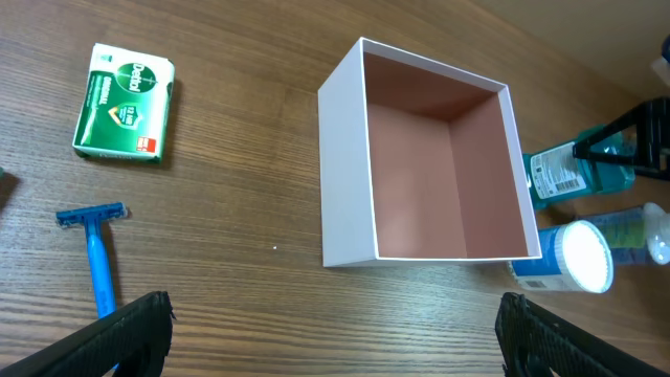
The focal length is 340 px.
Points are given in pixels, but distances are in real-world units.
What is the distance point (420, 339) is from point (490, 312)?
0.108 meters

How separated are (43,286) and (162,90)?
16.1 cm

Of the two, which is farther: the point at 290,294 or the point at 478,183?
the point at 478,183

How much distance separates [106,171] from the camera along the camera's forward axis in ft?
0.857

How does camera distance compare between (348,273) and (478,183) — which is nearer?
(348,273)

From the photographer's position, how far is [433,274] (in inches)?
14.72

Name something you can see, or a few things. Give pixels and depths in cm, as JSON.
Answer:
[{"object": "green soap box", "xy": [124, 103], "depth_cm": 25.3}, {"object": "blue razor", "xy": [97, 257], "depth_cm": 23.1}]

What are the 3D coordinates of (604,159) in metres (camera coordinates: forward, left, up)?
(0.352, -0.282, 0.031)

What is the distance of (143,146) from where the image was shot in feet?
0.830

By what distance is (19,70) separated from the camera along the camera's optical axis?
25.3 cm

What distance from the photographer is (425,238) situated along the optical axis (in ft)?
1.252

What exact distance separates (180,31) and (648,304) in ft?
2.545

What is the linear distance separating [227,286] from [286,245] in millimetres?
61

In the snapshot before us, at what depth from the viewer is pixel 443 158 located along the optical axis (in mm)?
428

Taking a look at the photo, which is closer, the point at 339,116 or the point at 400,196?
the point at 339,116

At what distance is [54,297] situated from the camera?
8.96 inches

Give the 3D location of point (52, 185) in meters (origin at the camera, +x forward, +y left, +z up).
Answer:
(0.244, 0.205, 0.002)

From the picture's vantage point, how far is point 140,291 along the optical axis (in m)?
0.250
